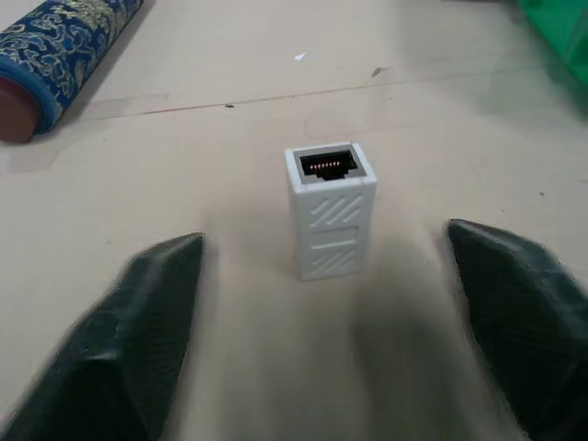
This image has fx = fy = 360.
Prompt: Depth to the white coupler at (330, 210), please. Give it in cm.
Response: In this image, the depth of the white coupler at (330, 210) is roughly 9.0 cm.

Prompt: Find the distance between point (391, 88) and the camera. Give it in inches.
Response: Point (391, 88) is at a depth of 7.0 in.

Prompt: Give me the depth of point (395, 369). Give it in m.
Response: The range from the camera to point (395, 369) is 0.083 m.

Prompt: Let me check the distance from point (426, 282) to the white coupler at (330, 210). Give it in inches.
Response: The real-world distance between point (426, 282) and the white coupler at (330, 210) is approximately 1.3 in.

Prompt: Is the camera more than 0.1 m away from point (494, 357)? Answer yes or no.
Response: no

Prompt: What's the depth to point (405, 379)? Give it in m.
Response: Point (405, 379) has a depth from the camera of 0.082 m.

